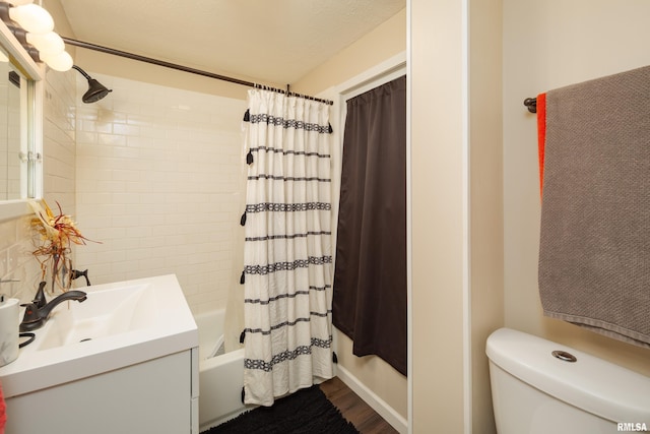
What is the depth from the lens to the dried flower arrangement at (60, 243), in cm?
110.9
